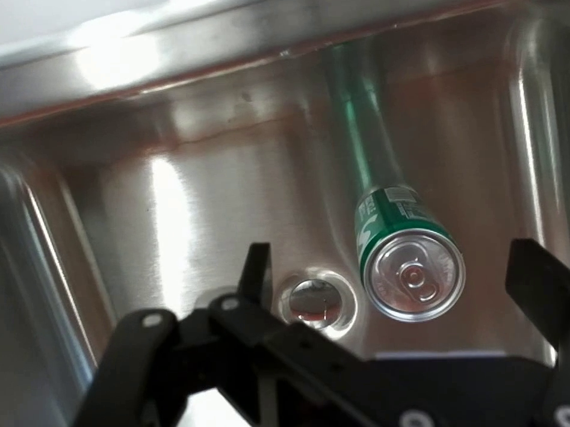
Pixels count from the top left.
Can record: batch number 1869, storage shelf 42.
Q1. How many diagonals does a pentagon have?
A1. A pentagon has five diagonals.

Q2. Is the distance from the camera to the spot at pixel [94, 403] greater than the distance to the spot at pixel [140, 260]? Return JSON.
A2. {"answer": false}

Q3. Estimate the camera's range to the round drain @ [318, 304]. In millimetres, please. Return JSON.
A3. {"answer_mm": 355}

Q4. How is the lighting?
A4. Dim overall, with bright glare on the metal

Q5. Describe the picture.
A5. A black robotic gripper reaches over a shiny metal sink holding a green and silver can beside a round drain.

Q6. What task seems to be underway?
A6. Picking up a can from a sink

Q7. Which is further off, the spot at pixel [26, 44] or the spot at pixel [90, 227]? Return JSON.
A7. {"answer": "spot at pixel [90, 227]"}

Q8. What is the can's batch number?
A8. 1869

